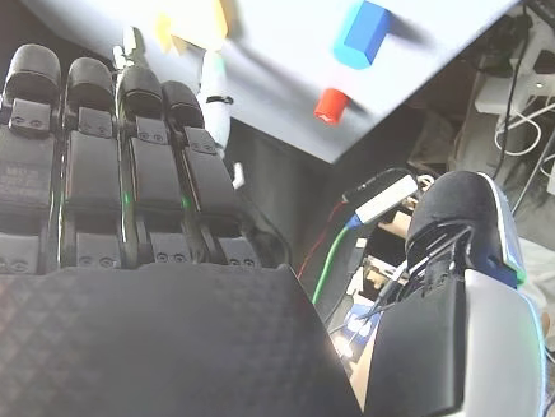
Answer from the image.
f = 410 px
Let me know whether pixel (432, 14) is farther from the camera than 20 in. No
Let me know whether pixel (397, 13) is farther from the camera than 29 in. No
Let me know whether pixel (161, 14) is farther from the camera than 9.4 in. Yes
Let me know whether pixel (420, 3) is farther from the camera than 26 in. No
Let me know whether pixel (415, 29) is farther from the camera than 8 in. Yes
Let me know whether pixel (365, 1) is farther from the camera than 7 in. Yes
